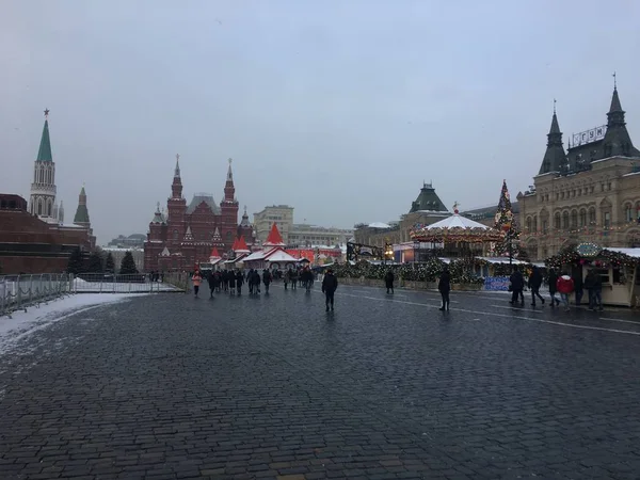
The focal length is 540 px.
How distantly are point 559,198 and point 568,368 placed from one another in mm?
68763

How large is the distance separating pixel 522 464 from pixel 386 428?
1.31m

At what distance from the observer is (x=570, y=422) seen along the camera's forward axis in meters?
5.38

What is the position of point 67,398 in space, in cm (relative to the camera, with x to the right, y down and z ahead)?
(-295, 185, 631)

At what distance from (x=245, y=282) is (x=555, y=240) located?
41804 mm

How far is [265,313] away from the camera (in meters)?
17.8

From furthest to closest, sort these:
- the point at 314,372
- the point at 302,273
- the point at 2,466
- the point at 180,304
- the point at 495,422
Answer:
the point at 302,273, the point at 180,304, the point at 314,372, the point at 495,422, the point at 2,466

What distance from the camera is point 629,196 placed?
5891 cm

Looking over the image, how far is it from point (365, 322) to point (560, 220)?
63461 mm

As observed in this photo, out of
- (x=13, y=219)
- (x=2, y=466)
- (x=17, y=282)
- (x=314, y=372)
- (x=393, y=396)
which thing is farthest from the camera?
(x=13, y=219)

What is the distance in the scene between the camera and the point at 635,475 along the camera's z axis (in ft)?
13.3

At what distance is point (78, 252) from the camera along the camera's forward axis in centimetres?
5606

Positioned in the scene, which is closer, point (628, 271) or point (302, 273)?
point (628, 271)

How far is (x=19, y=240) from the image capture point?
186ft

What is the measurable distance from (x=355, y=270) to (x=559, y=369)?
130 feet

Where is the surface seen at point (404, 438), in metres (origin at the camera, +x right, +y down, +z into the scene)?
(0.76, 1.79, 4.87)

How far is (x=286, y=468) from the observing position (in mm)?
4148

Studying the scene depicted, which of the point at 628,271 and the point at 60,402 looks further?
the point at 628,271

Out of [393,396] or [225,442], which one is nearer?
[225,442]

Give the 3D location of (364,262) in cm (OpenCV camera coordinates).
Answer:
(395, 205, 4816)

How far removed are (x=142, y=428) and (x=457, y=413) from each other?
3190mm

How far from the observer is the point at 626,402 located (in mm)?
6137

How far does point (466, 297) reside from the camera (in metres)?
26.3
